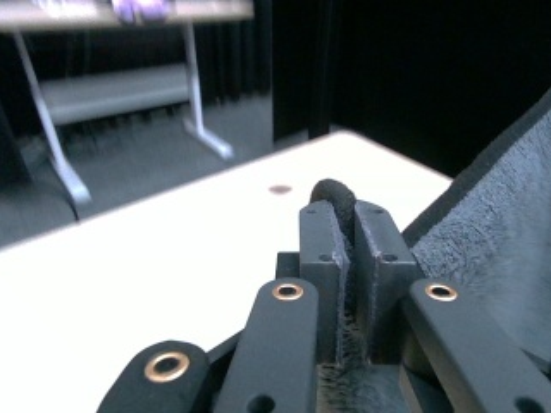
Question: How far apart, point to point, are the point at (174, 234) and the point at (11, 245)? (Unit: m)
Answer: 1.363 m.

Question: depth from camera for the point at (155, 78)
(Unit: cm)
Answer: 214.5 cm.

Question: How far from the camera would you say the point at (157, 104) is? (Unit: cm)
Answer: 229.5 cm.

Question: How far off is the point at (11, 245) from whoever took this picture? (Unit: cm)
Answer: 153.5 cm.

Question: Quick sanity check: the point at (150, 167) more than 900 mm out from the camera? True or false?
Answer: True.

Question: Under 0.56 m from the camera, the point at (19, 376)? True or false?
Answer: True.

